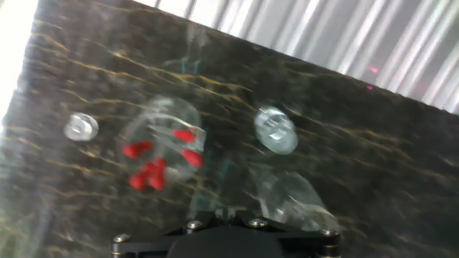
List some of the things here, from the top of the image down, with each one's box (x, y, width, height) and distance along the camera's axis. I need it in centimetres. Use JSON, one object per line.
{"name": "clear plastic cup", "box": [118, 95, 88, 86], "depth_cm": 45.8}
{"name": "clear plastic cup", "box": [255, 106, 43, 49], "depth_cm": 47.8}
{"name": "red candy", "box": [172, 130, 24, 13], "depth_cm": 47.2}
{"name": "red candy", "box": [123, 140, 30, 18], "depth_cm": 47.4}
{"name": "red candy", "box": [181, 149, 22, 19], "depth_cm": 48.4}
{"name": "red candy", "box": [148, 158, 19, 33], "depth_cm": 49.1}
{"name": "red candy", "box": [129, 162, 27, 28], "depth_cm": 48.9}

